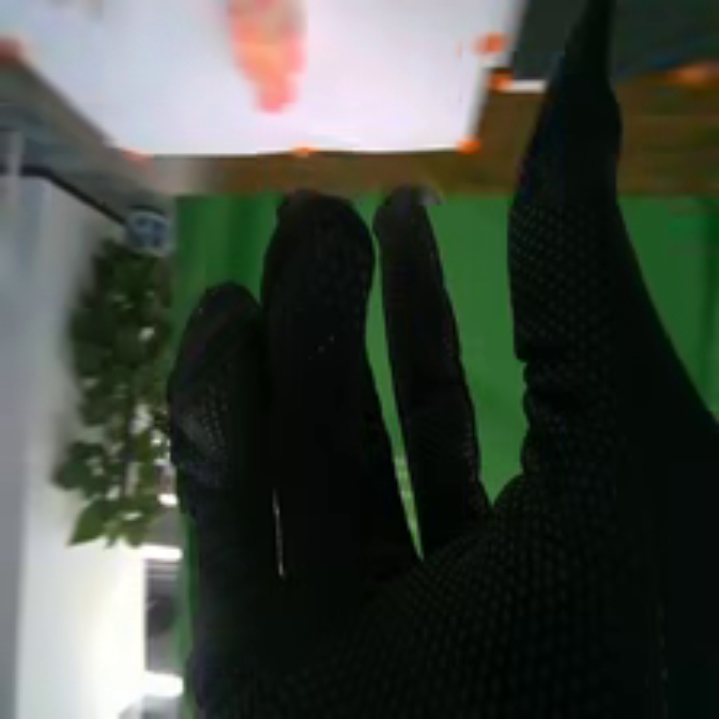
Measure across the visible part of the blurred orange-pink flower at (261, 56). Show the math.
Physical size ≈ 3.8 cm
Opposite edges: (235, 56), (303, 56)
Apparent size = 303 - 235 = 68 px
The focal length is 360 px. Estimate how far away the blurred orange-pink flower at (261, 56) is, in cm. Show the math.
Distance = focal length · physical size / apparent size = 360 · 3.8 / 68 = 20.1 cm
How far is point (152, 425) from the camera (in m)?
2.781
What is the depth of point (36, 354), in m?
2.246
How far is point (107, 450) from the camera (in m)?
2.629
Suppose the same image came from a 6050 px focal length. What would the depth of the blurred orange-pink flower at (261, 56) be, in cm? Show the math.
Distance = focal length · physical size / apparent size = 6050 · 3.8 / 68 = 338.1 cm
